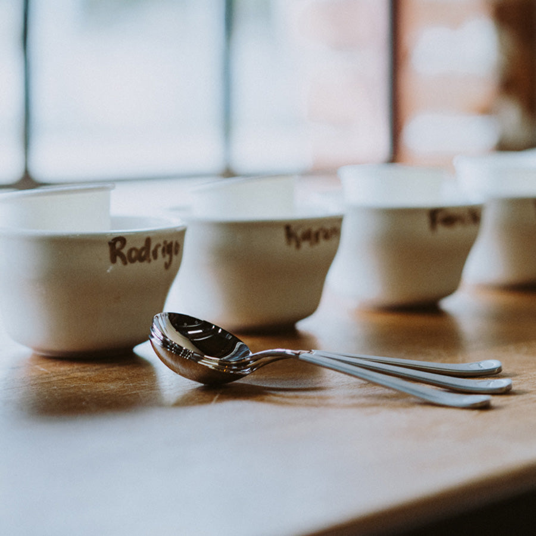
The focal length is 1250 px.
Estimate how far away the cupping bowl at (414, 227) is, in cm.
74.1
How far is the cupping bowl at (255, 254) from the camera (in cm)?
66.7
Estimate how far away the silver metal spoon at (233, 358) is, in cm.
57.8
